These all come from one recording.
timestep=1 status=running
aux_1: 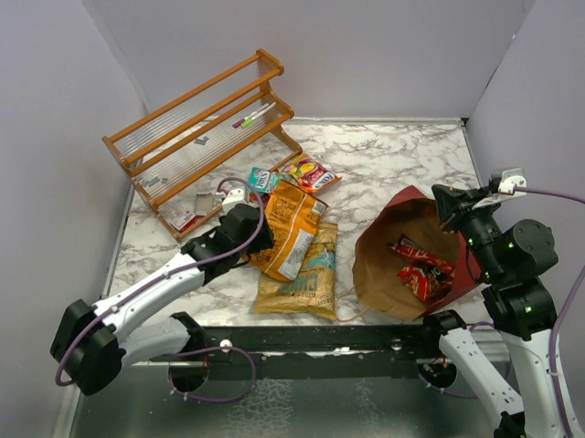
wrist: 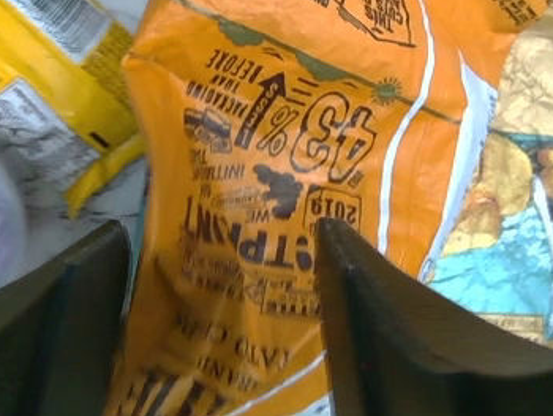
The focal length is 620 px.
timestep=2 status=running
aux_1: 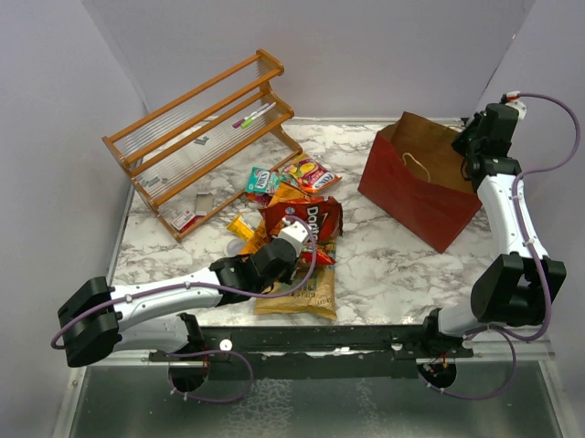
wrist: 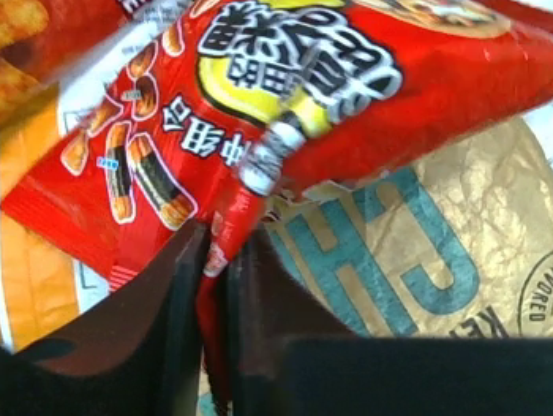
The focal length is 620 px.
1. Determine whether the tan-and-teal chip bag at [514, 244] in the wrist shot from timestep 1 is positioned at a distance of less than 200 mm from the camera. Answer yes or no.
no
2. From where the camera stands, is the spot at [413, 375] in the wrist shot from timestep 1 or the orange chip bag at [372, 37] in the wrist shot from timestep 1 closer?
The spot at [413, 375] in the wrist shot from timestep 1.
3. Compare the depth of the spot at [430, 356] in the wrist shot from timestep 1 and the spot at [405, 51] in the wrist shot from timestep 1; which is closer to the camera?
The closer one is the spot at [430, 356] in the wrist shot from timestep 1.
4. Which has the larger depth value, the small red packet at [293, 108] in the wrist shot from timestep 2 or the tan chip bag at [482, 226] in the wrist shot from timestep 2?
The tan chip bag is deeper.
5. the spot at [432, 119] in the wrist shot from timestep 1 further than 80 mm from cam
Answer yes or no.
yes
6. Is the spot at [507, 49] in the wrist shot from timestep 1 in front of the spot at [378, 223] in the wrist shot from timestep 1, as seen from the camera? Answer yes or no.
no
